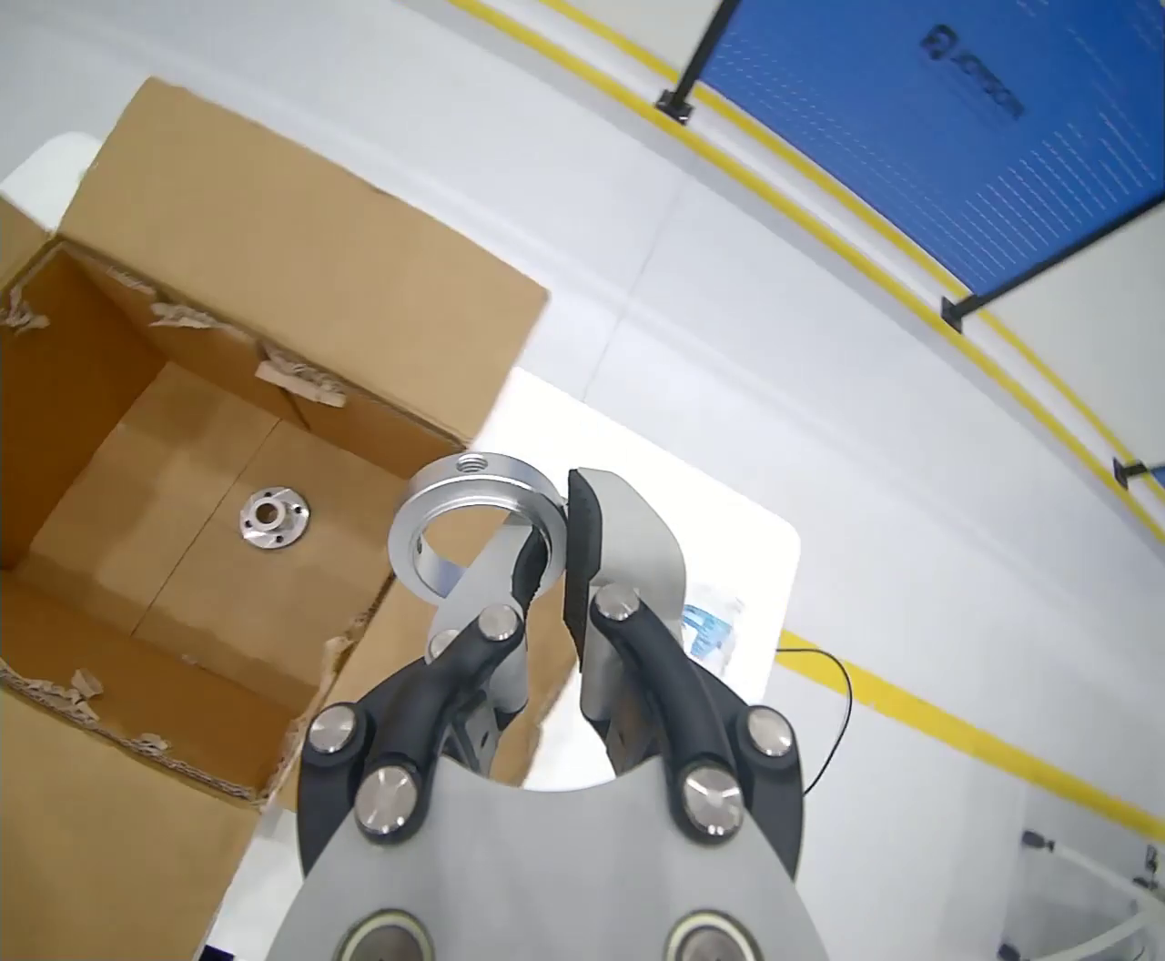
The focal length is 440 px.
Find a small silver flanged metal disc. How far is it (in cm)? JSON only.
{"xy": [273, 519], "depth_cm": 38.3}
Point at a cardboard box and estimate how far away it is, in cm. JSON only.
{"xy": [232, 318], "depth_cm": 26.5}
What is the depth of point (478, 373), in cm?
29.0
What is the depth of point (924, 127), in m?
1.369
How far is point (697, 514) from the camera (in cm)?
52.0
